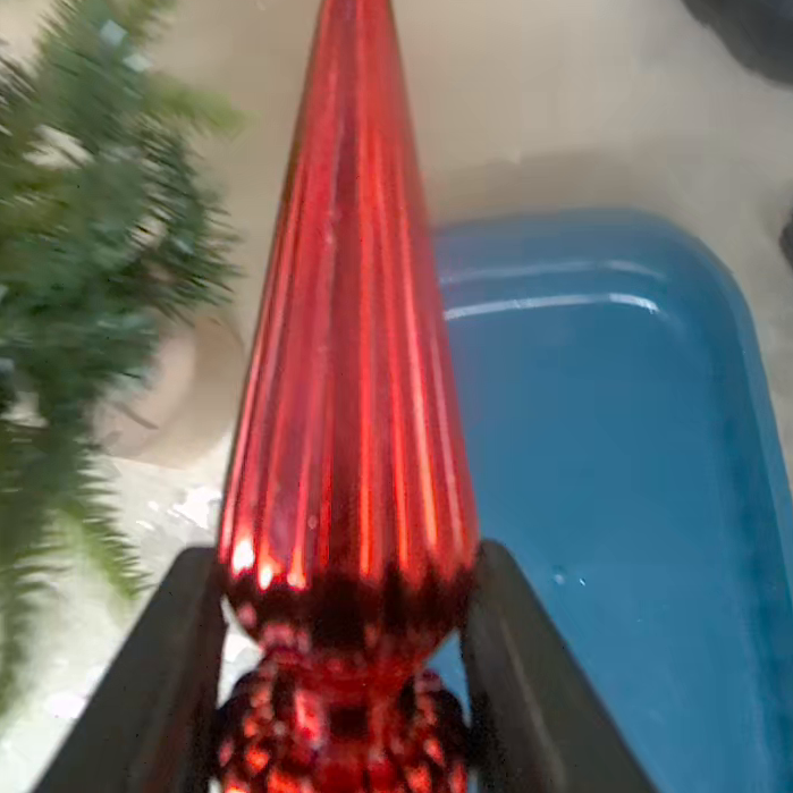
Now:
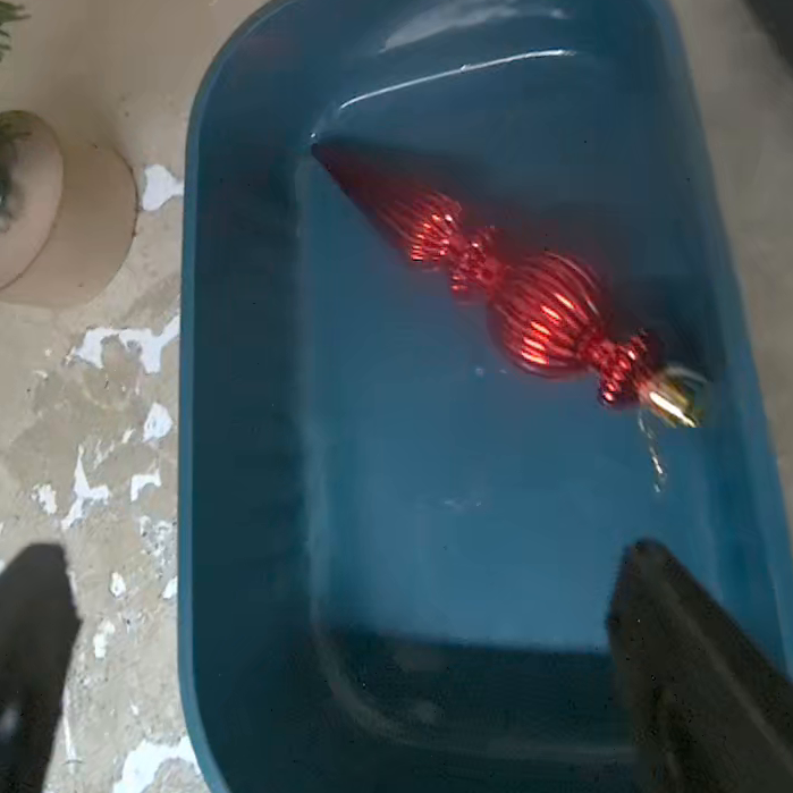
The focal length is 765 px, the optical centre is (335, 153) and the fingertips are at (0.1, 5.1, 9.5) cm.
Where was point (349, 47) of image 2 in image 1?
[454, 274]
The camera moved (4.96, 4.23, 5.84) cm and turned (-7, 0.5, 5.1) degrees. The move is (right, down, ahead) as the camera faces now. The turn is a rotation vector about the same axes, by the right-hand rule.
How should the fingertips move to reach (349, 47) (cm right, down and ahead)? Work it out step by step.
Same point in image 1: (454, 274)
Lens distortion: small, but non-square pixels can throw off triangulation
Depth by eye ≈ 30.0 cm
Right of the camera ≈ 0.5 cm
Down from the camera ≈ -3.9 cm
Offset = (right, down, depth) − fingertips = (0.5, -3.9, 30.0) − (0.1, 5.1, 9.5) = (0.4, -9.0, 20.5) cm
Between the fingers? no
